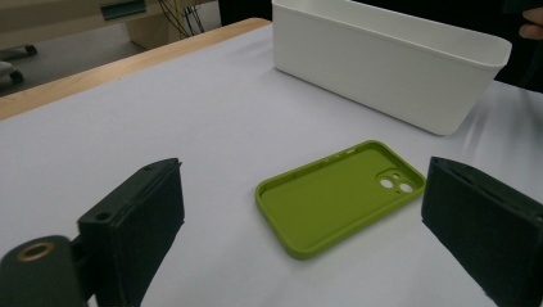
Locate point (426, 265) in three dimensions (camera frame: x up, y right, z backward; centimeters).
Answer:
(-8.4, 11.7, -20.8)

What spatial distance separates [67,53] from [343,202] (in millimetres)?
2121

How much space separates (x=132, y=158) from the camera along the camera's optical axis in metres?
0.275

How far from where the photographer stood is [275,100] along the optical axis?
36.4 centimetres

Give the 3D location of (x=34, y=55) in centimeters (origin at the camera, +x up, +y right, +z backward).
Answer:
(59.3, -144.2, -168.5)

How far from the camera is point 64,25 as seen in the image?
3.837 feet

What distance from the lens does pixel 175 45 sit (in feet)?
1.703

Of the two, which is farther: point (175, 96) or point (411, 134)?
point (175, 96)

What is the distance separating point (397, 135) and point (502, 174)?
4.28 inches

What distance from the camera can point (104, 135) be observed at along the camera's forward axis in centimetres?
29.7

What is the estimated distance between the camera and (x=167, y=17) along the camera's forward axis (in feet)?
4.760

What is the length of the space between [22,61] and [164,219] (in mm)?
2189

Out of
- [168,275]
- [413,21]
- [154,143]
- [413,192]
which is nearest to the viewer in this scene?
[168,275]

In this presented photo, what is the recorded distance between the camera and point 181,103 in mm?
349

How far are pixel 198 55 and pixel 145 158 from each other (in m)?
0.237

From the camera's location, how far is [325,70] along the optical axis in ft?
1.204

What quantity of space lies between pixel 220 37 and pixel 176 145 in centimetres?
34.4

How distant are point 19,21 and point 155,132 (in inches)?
48.19

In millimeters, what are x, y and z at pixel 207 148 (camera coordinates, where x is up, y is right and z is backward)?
(5, -67, -291)

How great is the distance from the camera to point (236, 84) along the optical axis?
15.33 inches

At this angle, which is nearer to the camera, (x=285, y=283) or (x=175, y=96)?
(x=285, y=283)

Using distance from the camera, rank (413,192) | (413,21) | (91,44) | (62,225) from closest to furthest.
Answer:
(62,225), (413,192), (413,21), (91,44)

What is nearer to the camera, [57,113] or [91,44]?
[57,113]
